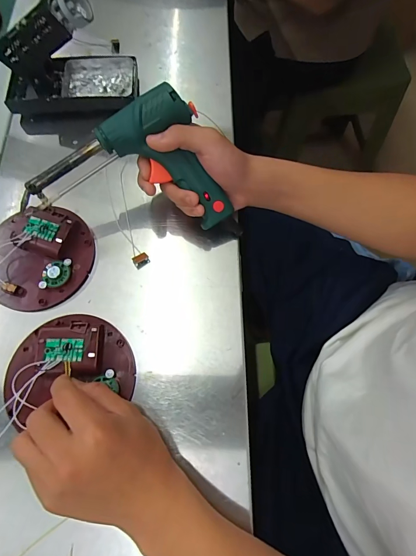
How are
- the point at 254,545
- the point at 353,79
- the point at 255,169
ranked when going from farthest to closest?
1. the point at 353,79
2. the point at 255,169
3. the point at 254,545

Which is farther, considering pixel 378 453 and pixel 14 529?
pixel 14 529

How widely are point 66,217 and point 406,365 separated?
37.0 cm

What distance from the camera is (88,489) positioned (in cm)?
24.1

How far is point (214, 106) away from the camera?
0.476 metres

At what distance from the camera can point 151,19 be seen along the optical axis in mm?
511

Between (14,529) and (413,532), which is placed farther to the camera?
(14,529)

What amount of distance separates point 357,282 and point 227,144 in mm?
283

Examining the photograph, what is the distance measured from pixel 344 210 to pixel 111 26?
438 mm

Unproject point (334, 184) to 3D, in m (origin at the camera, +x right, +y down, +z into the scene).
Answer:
(0.137, -0.101, 0.352)

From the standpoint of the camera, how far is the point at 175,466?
28.1 cm

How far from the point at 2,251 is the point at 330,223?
37.4 cm

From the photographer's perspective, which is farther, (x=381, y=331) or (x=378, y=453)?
(x=381, y=331)

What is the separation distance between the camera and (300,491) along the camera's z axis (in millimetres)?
426

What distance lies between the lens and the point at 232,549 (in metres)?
0.244

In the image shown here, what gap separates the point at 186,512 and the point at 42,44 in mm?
495

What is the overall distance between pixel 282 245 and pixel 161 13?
417 millimetres

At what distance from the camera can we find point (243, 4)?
73.1cm

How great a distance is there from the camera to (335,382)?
14.14 inches

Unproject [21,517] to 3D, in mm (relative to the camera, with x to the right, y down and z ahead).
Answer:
(-162, 207, 292)

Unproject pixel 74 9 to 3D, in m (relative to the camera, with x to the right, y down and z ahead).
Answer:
(-0.153, -0.309, 0.372)

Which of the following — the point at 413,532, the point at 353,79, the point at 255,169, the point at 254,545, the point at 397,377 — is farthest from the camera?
the point at 353,79

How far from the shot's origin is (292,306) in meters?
0.522
